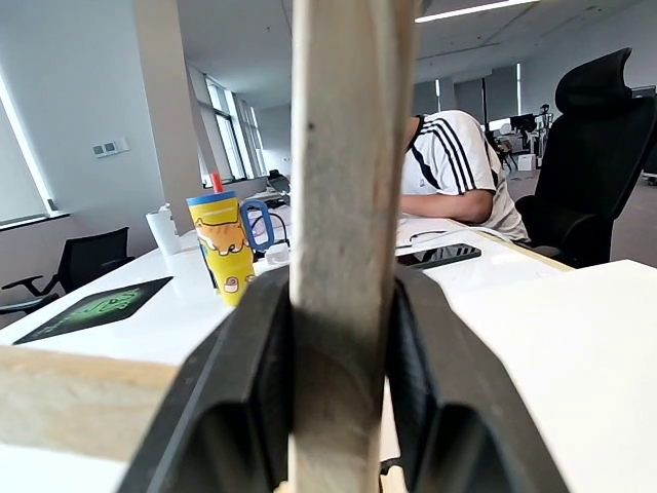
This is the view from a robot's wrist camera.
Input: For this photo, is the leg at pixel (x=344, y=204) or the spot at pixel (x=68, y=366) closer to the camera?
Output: The closer one is the leg at pixel (x=344, y=204).
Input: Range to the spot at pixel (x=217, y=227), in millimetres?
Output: 550 millimetres, roughly.
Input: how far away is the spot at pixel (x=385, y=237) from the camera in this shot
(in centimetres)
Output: 6.6 centimetres.
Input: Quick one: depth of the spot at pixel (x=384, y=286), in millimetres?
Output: The depth is 68 millimetres.
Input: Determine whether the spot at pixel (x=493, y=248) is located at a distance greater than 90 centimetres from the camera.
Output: no
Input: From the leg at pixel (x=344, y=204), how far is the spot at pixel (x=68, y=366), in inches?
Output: Straight line: 4.0 inches.
